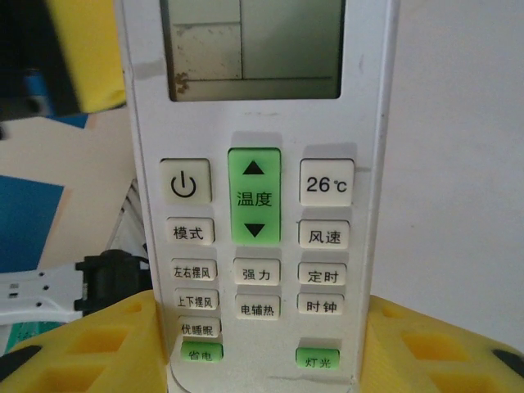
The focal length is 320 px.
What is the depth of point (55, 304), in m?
0.359
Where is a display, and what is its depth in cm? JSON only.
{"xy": [233, 49], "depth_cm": 6.3}
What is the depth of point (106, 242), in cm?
74.3
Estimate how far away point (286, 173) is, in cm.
6.9
